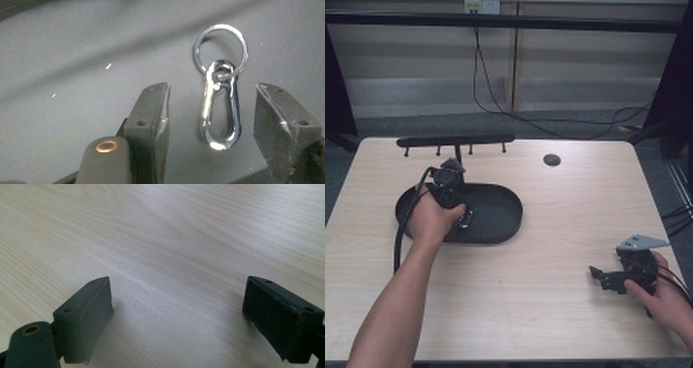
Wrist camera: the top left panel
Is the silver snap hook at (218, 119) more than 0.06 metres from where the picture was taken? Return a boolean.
true
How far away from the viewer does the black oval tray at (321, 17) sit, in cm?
15 centimetres
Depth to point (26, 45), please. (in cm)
15 centimetres
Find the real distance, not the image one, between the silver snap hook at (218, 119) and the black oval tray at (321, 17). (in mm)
91 millimetres
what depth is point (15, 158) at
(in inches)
6 inches
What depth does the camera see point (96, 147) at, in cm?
7 centimetres
